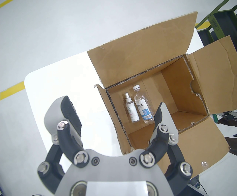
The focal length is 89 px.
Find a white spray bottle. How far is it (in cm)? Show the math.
Pixel: (131, 109)
Endpoints: (125, 92), (135, 121)
Apparent span = √((135 − 125)² + (121 − 92)²) = 31 px
Actual span ≈ 13.9 cm
Depth = focal length × actual span ÷ apparent span = 89 × 13.9 ÷ 31 = 39.9 cm
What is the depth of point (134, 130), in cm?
42.8
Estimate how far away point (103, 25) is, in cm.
109.2
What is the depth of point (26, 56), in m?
1.042
